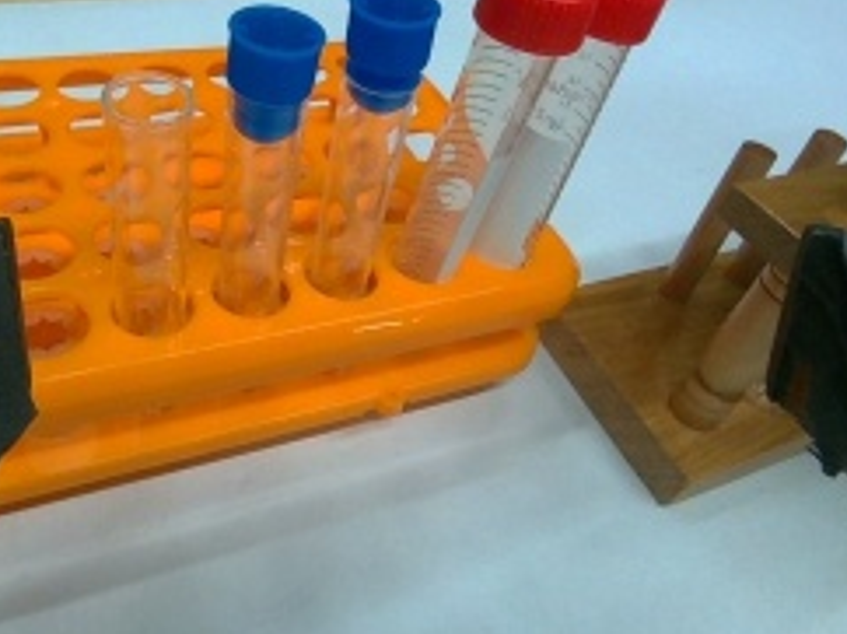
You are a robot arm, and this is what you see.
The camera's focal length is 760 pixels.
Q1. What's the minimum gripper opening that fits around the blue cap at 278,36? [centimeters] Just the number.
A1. 1.4

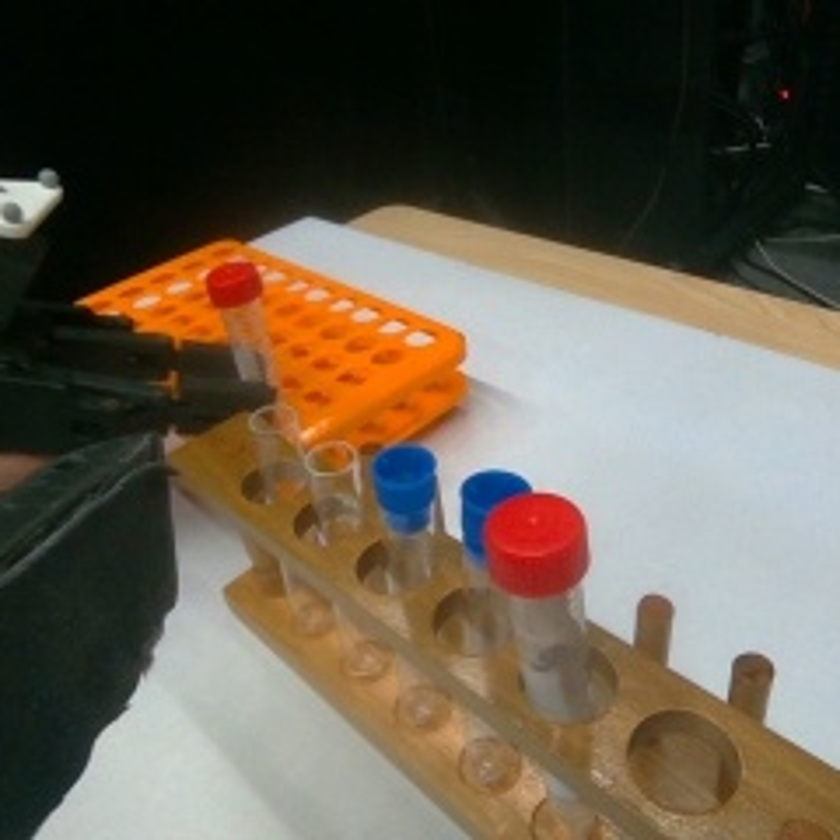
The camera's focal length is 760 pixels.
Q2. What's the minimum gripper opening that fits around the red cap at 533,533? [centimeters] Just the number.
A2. 1.9

